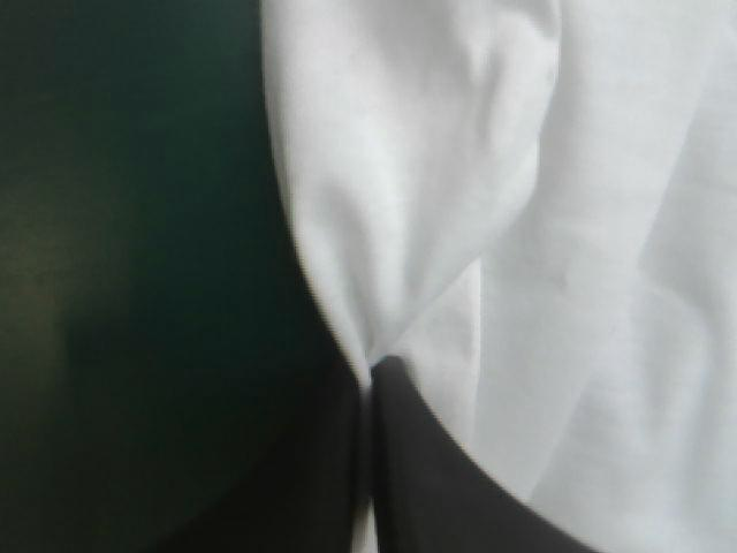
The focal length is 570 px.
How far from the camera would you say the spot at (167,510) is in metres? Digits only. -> 0.12
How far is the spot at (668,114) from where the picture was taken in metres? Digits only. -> 0.12
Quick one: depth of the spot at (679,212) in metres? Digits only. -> 0.13
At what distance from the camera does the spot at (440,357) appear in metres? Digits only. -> 0.12
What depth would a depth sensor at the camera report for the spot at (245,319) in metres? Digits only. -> 0.12
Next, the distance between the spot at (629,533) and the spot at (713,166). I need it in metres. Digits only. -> 0.09
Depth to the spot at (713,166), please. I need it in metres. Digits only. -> 0.12
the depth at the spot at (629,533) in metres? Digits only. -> 0.14
